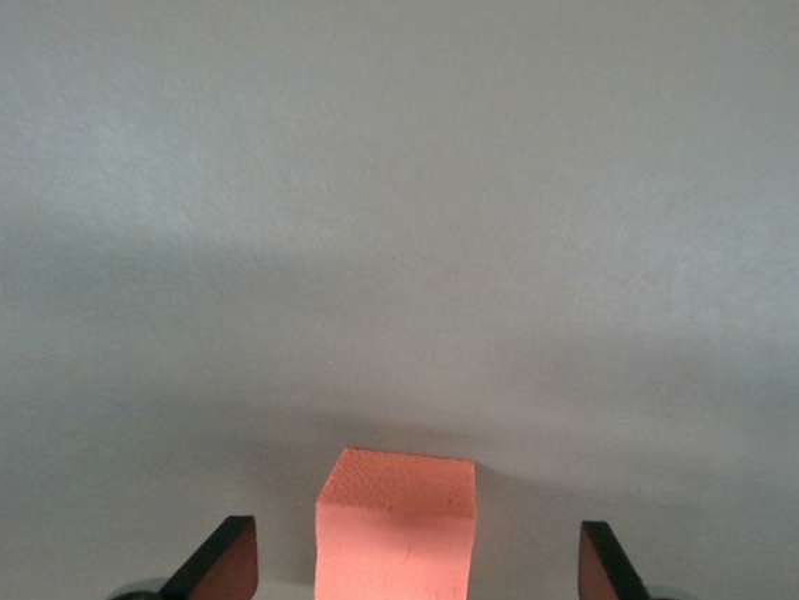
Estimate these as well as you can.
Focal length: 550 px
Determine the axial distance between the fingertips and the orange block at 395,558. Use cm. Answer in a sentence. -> The axial distance from the jaws to the orange block at 395,558 is 2.4 cm.
